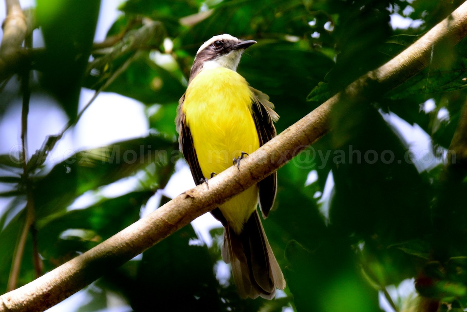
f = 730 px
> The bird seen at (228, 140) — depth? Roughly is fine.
Around 45cm
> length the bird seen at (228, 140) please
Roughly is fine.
Around 16cm
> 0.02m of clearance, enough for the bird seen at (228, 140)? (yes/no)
No
